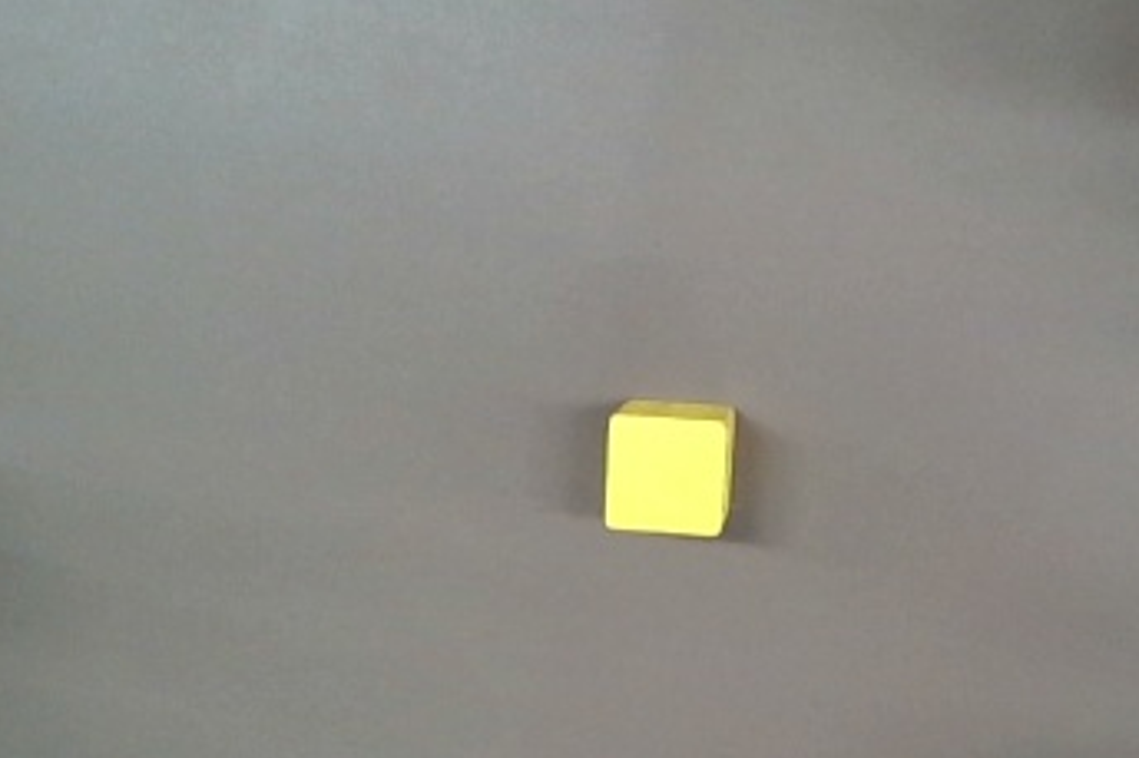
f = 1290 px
Operator: I need the width of the block. Report lengths in meters.
Robot: 0.05
